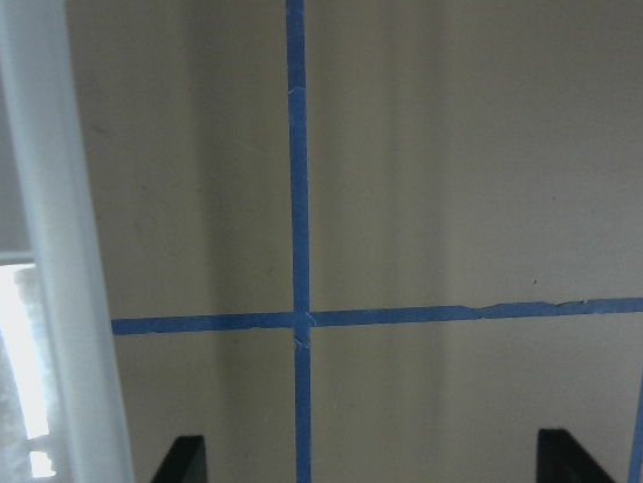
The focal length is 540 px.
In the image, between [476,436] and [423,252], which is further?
[476,436]

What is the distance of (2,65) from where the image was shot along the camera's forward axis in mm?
286

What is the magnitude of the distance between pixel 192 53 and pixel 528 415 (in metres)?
0.310

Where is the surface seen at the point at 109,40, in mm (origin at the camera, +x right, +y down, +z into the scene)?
(-111, -106, 289)

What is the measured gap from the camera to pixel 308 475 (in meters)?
0.358

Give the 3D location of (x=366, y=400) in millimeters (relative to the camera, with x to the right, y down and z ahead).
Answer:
(29, 102, 350)

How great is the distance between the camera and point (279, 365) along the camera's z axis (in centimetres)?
33.9

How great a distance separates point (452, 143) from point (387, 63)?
2.35 inches

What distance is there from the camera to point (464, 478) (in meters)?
0.370

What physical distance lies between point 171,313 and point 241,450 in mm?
102

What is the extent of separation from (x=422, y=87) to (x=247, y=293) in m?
0.157

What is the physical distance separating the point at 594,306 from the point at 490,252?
83mm

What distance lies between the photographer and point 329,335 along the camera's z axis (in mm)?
338

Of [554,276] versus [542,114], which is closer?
[542,114]

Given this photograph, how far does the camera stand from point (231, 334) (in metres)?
0.331

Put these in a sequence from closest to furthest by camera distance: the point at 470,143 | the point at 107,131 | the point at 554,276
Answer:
the point at 107,131 < the point at 470,143 < the point at 554,276

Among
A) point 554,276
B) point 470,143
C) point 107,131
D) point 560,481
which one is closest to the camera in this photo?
point 560,481

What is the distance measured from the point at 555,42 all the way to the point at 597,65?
0.030 metres

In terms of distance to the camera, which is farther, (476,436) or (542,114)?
(476,436)

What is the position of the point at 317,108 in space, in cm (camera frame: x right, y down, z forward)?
(-0.2, -7.5, 30.7)

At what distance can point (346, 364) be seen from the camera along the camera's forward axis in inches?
13.50

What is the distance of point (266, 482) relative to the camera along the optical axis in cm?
35.6

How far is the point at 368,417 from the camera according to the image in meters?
0.353
